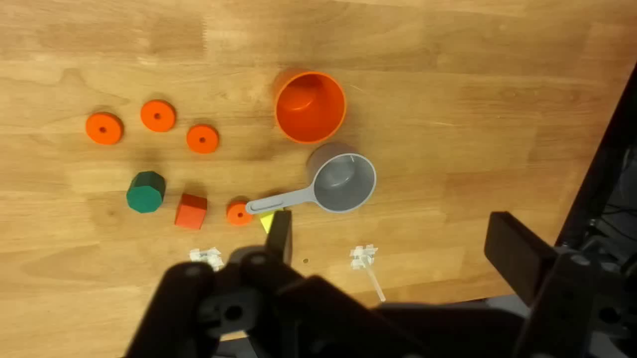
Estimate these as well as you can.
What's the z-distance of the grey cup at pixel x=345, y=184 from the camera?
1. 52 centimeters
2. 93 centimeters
1
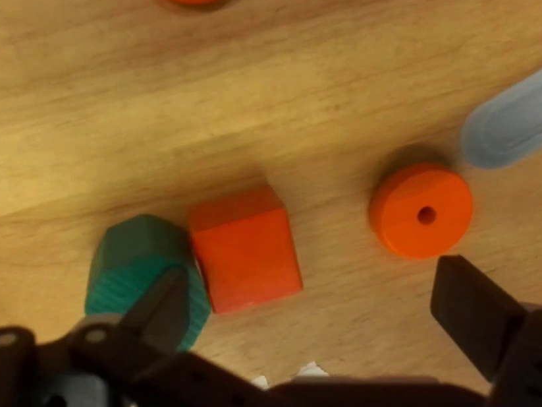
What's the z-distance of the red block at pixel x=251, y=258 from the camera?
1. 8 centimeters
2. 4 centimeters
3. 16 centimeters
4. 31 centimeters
3
